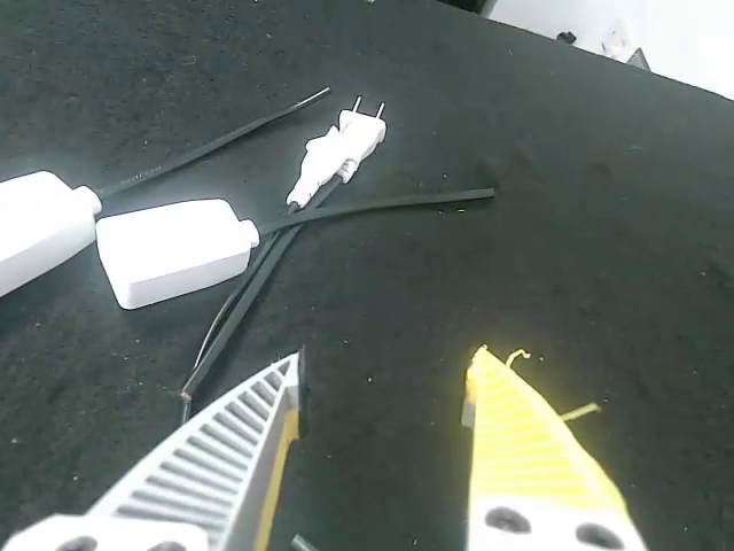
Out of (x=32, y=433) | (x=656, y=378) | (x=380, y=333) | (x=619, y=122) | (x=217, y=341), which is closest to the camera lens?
(x=32, y=433)

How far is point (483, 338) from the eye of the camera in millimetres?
224

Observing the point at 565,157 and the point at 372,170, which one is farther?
the point at 565,157

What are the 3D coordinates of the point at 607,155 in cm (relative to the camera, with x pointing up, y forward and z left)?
(7.0, 32.3, -15.6)

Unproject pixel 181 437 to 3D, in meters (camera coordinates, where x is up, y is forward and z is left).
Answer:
(-0.030, 0.092, 0.030)

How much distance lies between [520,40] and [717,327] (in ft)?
0.756

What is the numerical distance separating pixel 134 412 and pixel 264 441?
0.096 metres

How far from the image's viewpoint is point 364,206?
24.7 centimetres

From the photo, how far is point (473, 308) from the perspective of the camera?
231 mm

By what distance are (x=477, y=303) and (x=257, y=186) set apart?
112 mm

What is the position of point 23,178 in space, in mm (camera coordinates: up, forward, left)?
(33, 188, 119)

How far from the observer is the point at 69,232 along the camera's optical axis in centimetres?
18.6

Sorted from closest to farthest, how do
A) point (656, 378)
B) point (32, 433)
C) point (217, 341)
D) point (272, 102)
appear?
point (32, 433)
point (217, 341)
point (656, 378)
point (272, 102)

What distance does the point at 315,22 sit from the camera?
0.322 metres

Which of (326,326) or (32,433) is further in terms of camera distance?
(326,326)

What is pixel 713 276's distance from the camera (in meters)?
0.289

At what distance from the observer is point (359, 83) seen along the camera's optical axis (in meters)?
0.299

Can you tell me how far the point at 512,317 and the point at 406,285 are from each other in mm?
50

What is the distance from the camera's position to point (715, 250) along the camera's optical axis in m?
0.301

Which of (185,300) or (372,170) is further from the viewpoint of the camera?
(372,170)

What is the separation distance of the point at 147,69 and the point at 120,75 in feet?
0.044

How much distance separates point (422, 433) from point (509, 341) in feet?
0.200

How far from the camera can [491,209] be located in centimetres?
27.0
